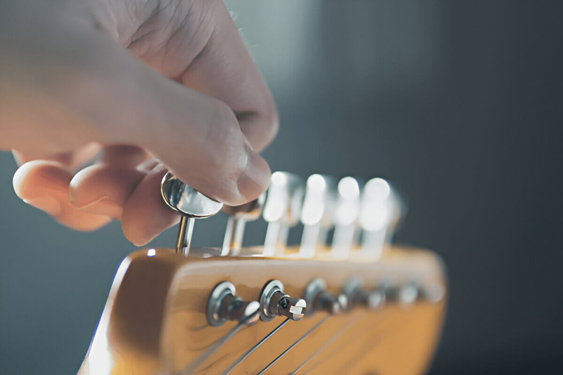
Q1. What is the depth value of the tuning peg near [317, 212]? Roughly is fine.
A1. 0.26 metres

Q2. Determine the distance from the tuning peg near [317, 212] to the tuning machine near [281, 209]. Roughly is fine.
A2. 0.02 metres

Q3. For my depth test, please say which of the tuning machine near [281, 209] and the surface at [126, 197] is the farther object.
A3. The tuning machine near [281, 209]

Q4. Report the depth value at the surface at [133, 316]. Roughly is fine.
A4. 0.17 metres

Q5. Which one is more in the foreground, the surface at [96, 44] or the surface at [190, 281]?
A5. The surface at [96, 44]

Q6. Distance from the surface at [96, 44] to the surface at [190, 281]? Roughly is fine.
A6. 0.06 metres

